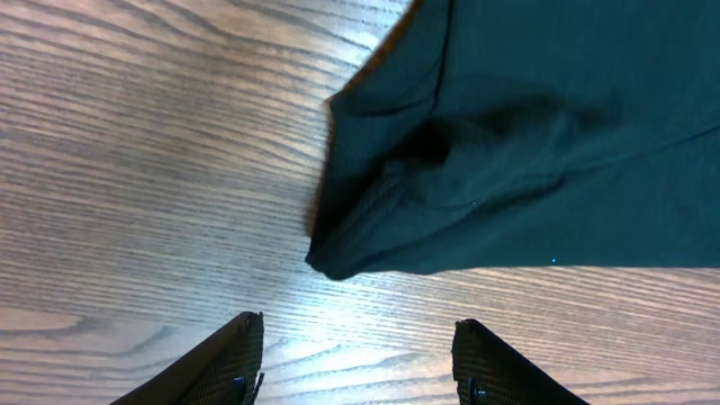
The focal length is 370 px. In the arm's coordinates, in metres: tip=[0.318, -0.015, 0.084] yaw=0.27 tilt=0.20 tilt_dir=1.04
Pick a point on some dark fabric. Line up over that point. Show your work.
Dark fabric: at (525, 146)
Where the gripper would land: (335, 221)
Error right in the picture ~ 0.086 m
Error up in the picture ~ 0.035 m
Picture right, in the arm's axes = (cos(yaw), sin(yaw)) = (cos(0.27), sin(0.27)) = (0.964, 0.267)
Picture up, in the arm's axes = (-sin(yaw), cos(yaw)) = (-0.267, 0.964)
Move = error right * picture right + error up * picture up = 0.086 * (0.964, 0.267) + 0.035 * (-0.267, 0.964) = (0.074, 0.057) m
Goal = tip + move = (0.318, -0.015) + (0.074, 0.057) = (0.392, 0.042) m
Distance to move = sqrt(0.074**2 + 0.057**2) = 0.093 m
Lined up before moving (within 0.02 m)? 0.093 >= 0.02, so no
